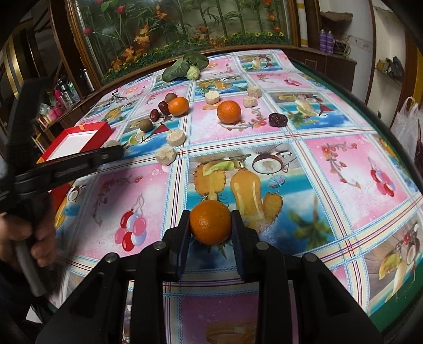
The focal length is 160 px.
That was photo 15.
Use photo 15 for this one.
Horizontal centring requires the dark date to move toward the left.
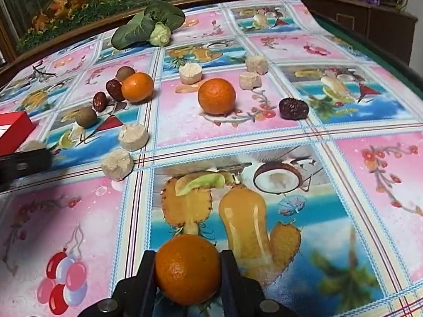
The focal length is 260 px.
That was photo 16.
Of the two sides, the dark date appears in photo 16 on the right.
